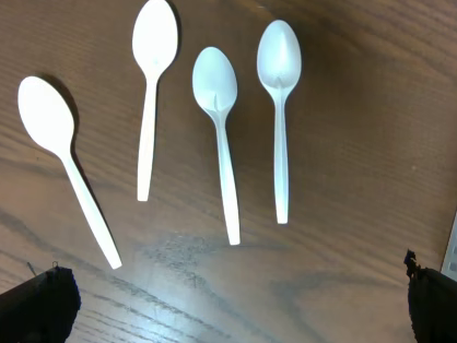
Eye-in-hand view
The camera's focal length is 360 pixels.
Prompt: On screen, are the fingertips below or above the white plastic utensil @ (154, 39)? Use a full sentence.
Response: In the photo, the fingertips are below the white plastic utensil @ (154, 39).

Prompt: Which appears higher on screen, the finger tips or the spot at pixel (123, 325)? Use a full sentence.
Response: The finger tips are higher in the photo.

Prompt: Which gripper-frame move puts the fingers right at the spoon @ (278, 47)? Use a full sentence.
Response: Your fingertips get to the spoon @ (278, 47) if you move the hand 3.3 cm right, 2.8 cm up and 24.0 cm forward.

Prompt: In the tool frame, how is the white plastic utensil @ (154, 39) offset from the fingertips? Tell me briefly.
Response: Go 7.1 cm left, 3.4 cm up and 24.2 cm forward.

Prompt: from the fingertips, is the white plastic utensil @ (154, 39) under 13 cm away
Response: No.

